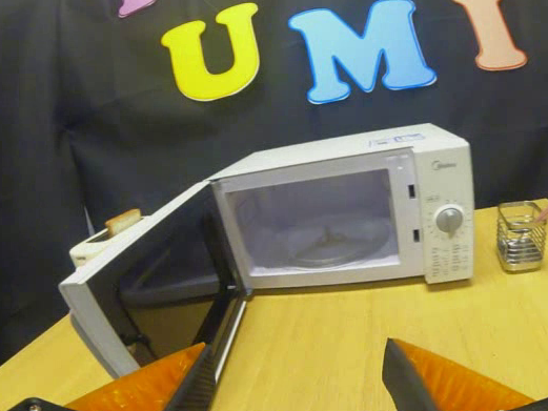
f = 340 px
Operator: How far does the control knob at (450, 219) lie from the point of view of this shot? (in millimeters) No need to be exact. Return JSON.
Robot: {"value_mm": 421}
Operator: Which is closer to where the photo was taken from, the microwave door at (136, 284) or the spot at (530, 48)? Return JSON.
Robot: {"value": "microwave door at (136, 284)"}
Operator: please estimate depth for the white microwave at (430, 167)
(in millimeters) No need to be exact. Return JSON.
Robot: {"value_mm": 411}
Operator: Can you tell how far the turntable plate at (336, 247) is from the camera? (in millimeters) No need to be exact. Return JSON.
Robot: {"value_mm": 614}
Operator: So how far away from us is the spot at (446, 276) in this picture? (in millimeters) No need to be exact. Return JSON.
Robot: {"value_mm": 457}
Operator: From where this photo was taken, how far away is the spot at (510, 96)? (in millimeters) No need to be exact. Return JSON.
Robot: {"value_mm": 709}
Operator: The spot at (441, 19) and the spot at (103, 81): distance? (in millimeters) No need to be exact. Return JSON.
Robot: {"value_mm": 1070}
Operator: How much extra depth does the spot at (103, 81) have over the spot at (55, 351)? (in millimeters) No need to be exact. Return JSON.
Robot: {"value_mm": 488}
